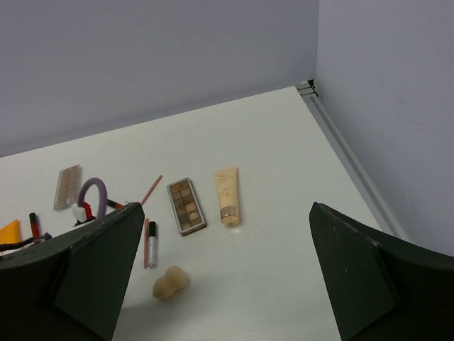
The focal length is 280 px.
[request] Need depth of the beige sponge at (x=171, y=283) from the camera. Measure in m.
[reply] 0.43 m
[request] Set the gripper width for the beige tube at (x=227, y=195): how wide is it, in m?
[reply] 0.04 m
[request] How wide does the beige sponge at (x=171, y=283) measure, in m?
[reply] 0.03 m
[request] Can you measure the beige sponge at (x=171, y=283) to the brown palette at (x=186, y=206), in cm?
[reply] 16 cm
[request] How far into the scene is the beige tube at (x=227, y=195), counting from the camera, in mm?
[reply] 521 mm
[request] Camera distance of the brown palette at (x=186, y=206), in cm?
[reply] 55 cm
